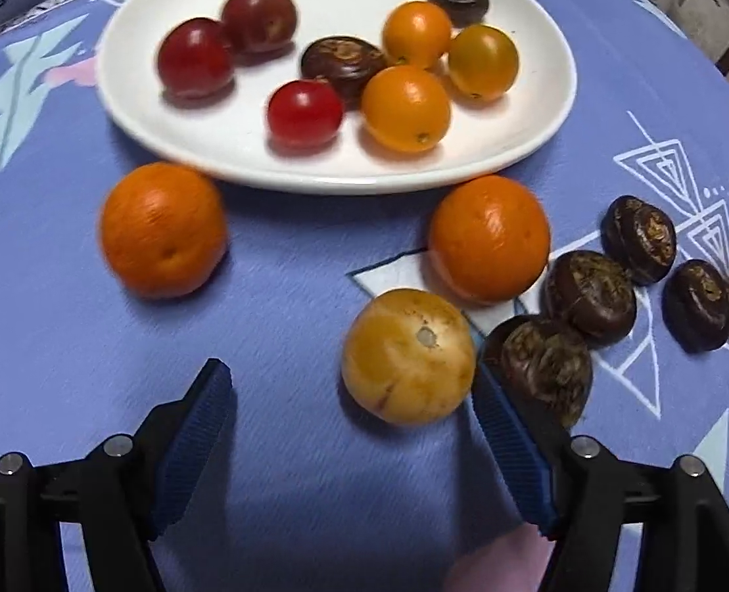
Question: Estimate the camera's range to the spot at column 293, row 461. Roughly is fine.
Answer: about 12 centimeters

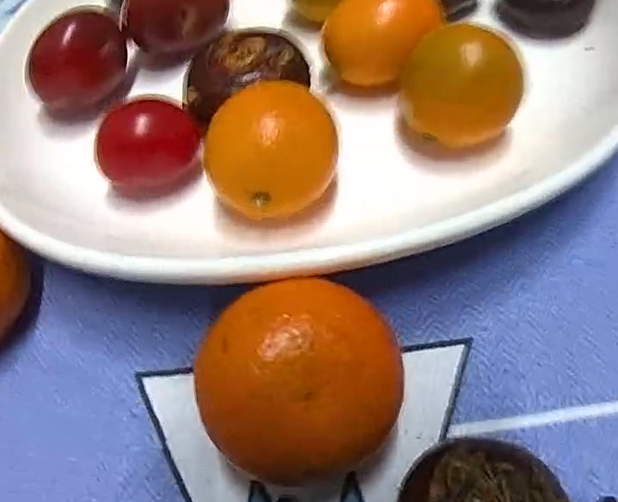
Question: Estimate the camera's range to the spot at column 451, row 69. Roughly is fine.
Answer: about 13 centimeters

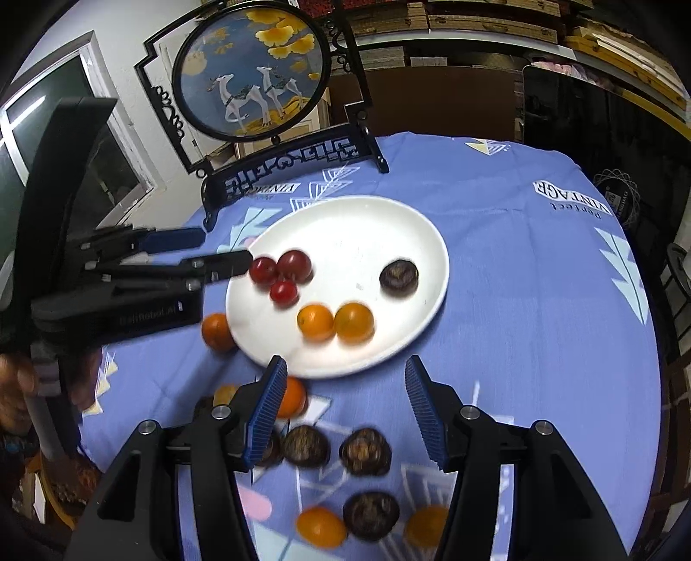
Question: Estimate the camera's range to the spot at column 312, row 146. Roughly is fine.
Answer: about 48 centimeters

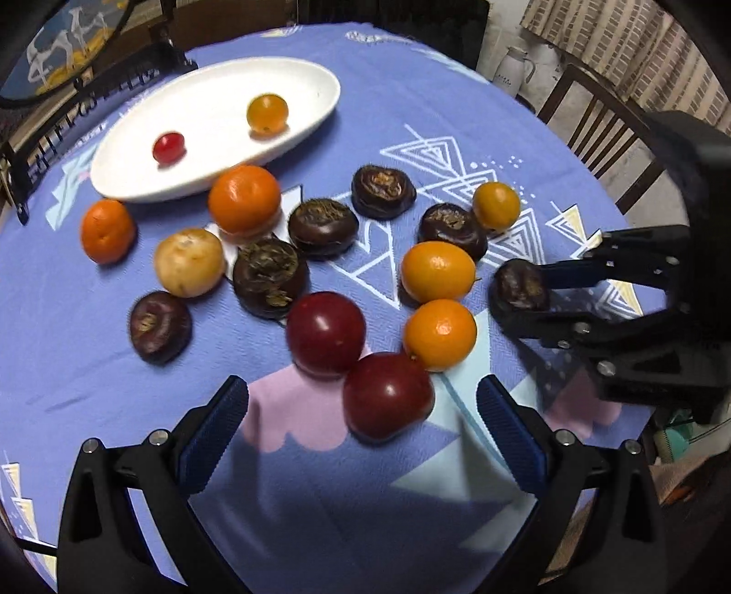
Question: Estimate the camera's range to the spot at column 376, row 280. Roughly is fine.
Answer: about 16 centimeters

